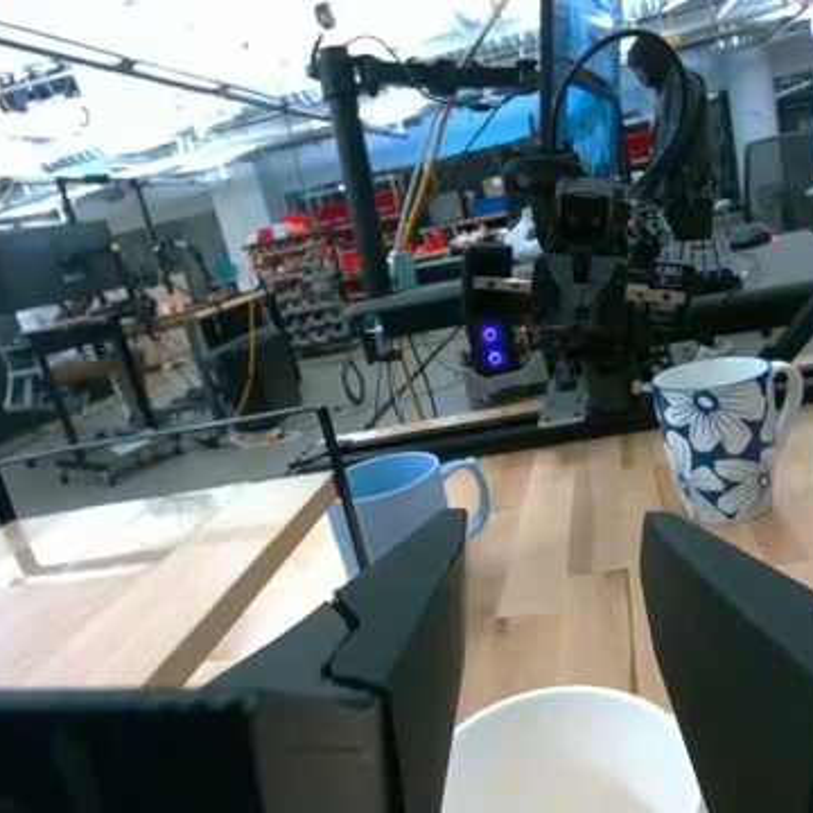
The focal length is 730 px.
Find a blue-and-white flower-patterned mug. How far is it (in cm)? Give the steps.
Position in the image: (726, 425)
Endpoints: (665, 439), (784, 439)
Size in the image = 784 - 665 = 119 px
Physical size ≈ 8.5 cm
Depth = focal length * physical size / size in the image = 730 * 8.5 / 119 = 52.1 cm
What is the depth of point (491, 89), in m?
1.307
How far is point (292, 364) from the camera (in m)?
4.548
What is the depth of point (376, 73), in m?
1.202
